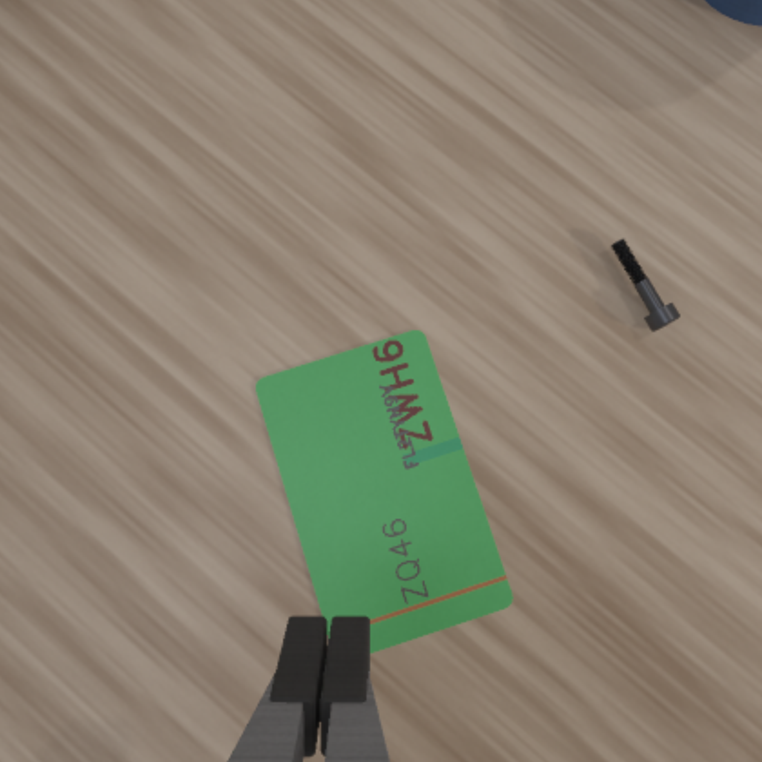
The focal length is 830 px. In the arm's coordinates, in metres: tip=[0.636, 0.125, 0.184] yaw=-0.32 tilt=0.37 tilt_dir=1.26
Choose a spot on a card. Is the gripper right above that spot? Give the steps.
Card: at (383, 490)
Going straight down, the gripper lands at: (352, 591)
Offset right in the image ~ 0.009 m
Offset up in the image ~ 0.029 m
Image right, in the arm's axes = (cos(yaw), sin(yaw)) = (cos(-0.32), sin(-0.32)) = (0.949, -0.315)
Image up, in the arm's axes = (-sin(yaw), cos(yaw)) = (0.315, 0.949)
Move = offset right * image right + offset up * image up = 0.009 * (0.949, -0.315) + 0.029 * (0.315, 0.949) = (0.018, 0.025) m
Goal = tip + move = (0.636, 0.125) + (0.018, 0.025) = (0.654, 0.150) m
Length of the move = sqrt(0.018**2 + 0.025**2) = 0.031 m
Lined up (within 0.02 m)? 0.031 >= 0.02, so no
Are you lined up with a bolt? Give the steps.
Bolt: at (644, 289)
Going straight down, the gripper lands at: (352, 591)
Offset right in the image ~ 0.087 m
Offset up in the image ~ 0.089 m
Image right, in the arm's axes = (cos(yaw), sin(yaw)) = (cos(-0.32), sin(-0.32)) = (0.949, -0.315)
Image up, in the arm's axes = (-sin(yaw), cos(yaw)) = (0.315, 0.949)
Move = offset right * image right + offset up * image up = 0.087 * (0.949, -0.315) + 0.089 * (0.315, 0.949) = (0.111, 0.057) m
Goal = tip + move = (0.636, 0.125) + (0.111, 0.057) = (0.747, 0.182) m
Length of the move = sqrt(0.111**2 + 0.057**2) = 0.125 m
Lined up (within 0.02 m)? 0.125 >= 0.02, so no
